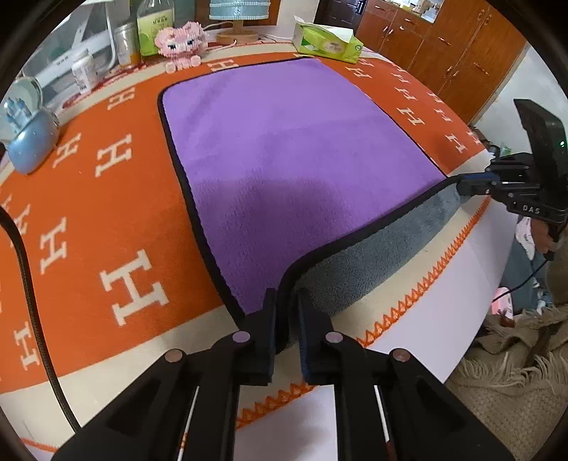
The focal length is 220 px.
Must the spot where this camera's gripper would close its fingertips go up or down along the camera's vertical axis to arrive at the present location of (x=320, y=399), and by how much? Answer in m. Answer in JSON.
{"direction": "down", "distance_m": 0.072}

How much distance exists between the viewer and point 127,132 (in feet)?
0.592

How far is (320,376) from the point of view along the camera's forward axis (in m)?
0.062

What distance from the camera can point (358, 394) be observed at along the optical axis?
47 mm

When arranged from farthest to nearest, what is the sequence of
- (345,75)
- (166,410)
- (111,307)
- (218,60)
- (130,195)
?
1. (345,75)
2. (218,60)
3. (130,195)
4. (111,307)
5. (166,410)

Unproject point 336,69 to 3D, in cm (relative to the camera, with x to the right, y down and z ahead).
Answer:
(10.2, -32.6, 31.2)

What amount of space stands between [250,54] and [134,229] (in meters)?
0.381

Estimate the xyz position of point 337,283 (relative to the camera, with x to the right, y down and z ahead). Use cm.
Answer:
(3.4, 2.7, 13.1)

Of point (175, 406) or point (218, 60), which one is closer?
point (175, 406)

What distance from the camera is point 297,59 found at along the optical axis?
28.1 cm

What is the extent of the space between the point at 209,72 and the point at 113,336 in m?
0.355

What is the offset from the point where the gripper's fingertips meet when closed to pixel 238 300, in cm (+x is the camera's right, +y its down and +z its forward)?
(-2.8, 0.3, 0.2)

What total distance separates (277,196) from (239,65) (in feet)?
0.922

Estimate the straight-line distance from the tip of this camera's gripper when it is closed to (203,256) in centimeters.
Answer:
5.9

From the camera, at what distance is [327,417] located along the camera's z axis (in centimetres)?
11.1

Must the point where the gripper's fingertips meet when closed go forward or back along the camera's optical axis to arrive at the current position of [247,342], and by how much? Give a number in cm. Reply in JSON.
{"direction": "back", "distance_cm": 5.9}

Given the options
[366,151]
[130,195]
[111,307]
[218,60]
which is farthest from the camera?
[218,60]

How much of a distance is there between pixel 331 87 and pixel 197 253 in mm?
291

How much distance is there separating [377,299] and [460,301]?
0.112 meters

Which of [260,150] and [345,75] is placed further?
[345,75]

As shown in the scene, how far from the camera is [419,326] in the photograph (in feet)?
0.483

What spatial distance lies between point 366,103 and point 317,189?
0.659 feet

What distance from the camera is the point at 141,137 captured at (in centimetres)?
17.9

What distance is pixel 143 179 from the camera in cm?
16.0

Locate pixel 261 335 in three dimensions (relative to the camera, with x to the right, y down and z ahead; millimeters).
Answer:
(-8, 36, 78)

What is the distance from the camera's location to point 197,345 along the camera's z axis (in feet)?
0.393

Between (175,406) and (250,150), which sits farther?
(250,150)
